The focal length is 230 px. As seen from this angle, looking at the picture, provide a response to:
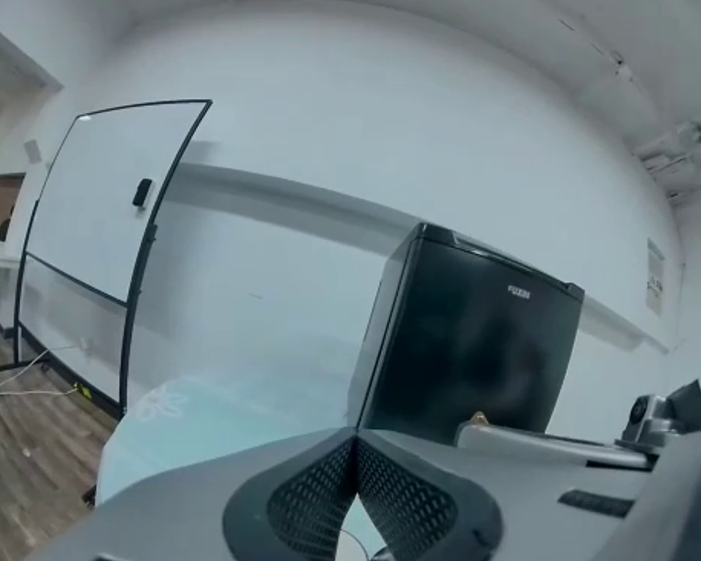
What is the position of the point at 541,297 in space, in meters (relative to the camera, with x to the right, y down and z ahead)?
(0.354, 0.022, 0.354)

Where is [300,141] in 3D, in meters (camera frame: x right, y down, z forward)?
(-0.212, -0.593, 0.916)

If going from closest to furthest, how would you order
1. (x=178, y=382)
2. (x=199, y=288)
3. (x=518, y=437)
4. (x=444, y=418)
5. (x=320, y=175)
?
(x=518, y=437) → (x=444, y=418) → (x=178, y=382) → (x=320, y=175) → (x=199, y=288)

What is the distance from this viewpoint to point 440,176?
915mm

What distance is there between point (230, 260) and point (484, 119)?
4.639 feet

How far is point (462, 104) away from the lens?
3.184 feet

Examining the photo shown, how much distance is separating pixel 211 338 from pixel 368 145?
109.1 centimetres

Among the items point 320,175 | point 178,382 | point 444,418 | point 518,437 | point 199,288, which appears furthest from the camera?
point 199,288

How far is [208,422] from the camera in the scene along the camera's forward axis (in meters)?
0.38

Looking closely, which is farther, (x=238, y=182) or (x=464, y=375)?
(x=238, y=182)

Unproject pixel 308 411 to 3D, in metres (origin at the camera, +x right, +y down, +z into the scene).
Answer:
(-0.115, 0.344, 0.545)

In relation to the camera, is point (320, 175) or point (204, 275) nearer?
point (320, 175)

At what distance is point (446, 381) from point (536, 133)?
1.48m

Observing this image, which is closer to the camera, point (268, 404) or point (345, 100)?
point (268, 404)

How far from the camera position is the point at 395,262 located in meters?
0.49

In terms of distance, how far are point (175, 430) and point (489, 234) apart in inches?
46.47

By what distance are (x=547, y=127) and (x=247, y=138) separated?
1.61m

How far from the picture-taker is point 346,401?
0.66m

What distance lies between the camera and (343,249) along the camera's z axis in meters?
1.02

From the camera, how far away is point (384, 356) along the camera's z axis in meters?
0.36

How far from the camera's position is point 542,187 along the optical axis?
0.94m

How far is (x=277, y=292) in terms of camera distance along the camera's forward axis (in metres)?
0.99

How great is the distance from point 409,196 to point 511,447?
93.1cm
